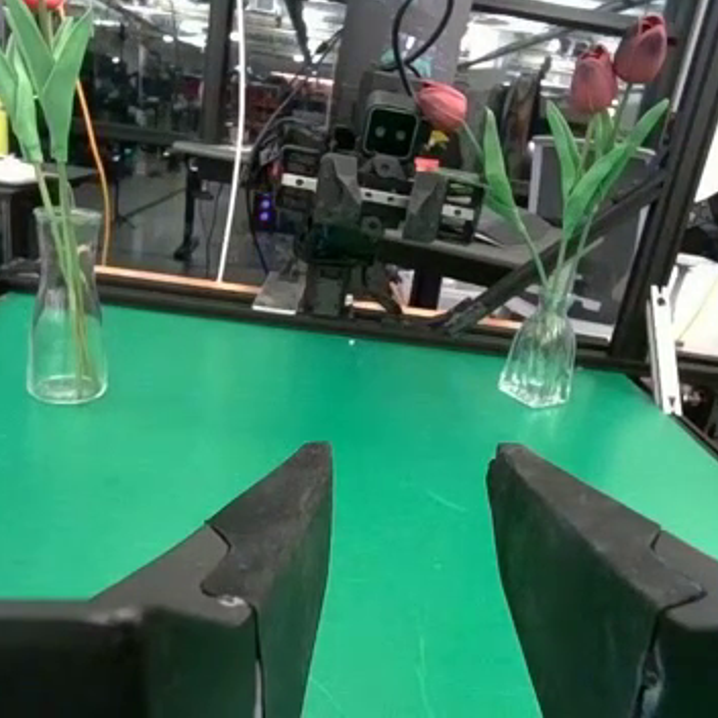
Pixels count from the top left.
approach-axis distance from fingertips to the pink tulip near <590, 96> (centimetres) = 40.6
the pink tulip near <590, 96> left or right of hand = right
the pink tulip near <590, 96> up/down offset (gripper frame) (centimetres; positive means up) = 7.0
